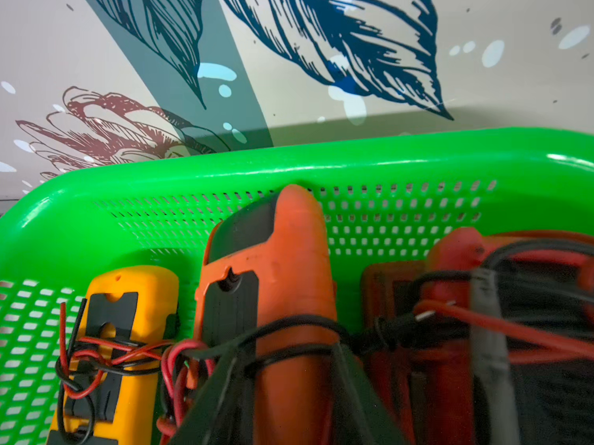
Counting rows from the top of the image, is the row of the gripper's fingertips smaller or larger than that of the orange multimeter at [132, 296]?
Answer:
larger
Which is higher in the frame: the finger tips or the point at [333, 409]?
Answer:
the finger tips
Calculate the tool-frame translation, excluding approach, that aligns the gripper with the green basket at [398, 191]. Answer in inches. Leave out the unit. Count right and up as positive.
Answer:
[2.2, 1.3]
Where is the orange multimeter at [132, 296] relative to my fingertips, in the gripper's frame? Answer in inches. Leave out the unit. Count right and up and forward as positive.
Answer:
[-4.2, -1.8, 3.0]
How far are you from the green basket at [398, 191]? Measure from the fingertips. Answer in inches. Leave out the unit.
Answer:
3.6
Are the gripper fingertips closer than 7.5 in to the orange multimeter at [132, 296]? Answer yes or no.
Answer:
yes
